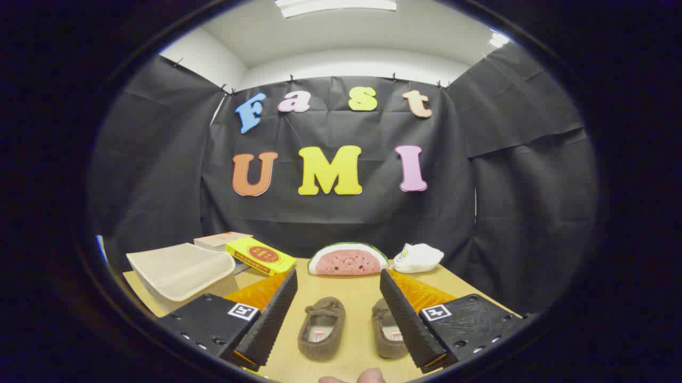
Any idea how far the point at (481,242) is from the point at (329,305) (cm)? Use a full sentence.
The actual distance between the point at (481,242) and the point at (329,305) is close to 86.1 cm.
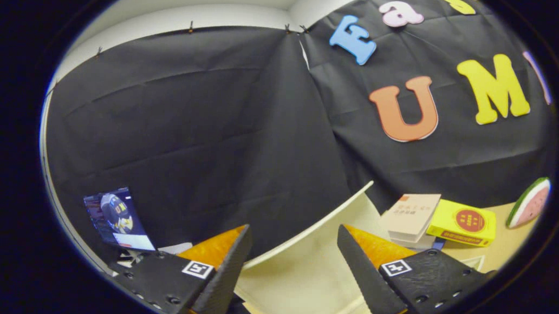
Any idea how far the point at (236,44) is from the point at (181,157) (cm)? Use a full sentence.
The actual distance between the point at (236,44) and the point at (181,157) is close to 76.0 cm.
